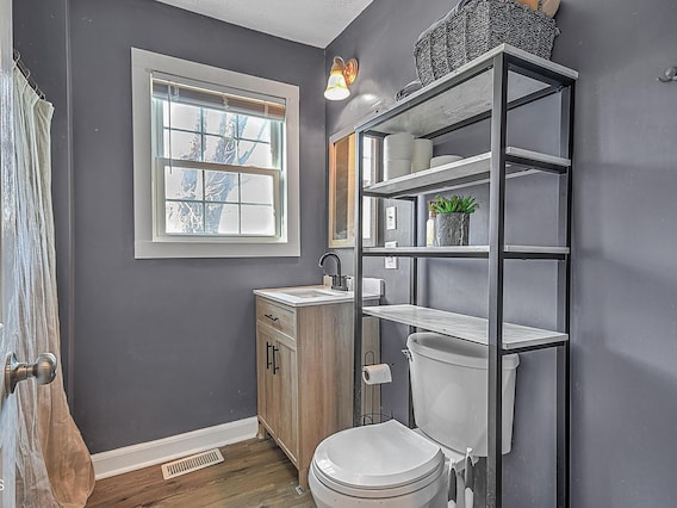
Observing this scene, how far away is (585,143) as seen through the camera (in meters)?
1.21

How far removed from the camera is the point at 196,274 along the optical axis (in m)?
2.20

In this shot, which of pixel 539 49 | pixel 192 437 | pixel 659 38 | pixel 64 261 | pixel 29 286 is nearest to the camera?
pixel 659 38

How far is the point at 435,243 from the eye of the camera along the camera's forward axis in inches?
57.5

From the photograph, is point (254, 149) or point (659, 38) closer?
point (659, 38)

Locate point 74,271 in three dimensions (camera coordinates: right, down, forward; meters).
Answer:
(-1.32, 0.09, 1.89)

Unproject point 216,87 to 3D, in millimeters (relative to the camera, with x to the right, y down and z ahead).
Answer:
(-722, -980, 2254)

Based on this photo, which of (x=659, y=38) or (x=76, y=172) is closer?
(x=659, y=38)

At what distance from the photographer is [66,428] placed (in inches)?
65.6

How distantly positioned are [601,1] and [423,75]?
530 mm

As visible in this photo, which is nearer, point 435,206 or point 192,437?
point 435,206

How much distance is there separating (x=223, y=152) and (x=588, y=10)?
72.8 inches

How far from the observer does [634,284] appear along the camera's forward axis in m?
1.09

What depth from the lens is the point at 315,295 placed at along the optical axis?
7.57 feet

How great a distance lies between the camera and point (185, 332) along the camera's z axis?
217 cm

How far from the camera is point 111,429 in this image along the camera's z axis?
198cm

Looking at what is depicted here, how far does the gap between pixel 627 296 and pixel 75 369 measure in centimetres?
232

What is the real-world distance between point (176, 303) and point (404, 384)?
131cm

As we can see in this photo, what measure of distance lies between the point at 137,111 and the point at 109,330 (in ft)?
3.85

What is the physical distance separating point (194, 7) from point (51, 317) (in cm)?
179

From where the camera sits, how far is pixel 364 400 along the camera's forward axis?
203 centimetres

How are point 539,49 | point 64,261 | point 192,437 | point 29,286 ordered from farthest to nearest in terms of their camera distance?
point 192,437 → point 64,261 → point 29,286 → point 539,49

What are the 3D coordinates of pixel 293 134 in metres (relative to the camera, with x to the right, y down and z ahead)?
(-0.29, -0.77, 2.48)
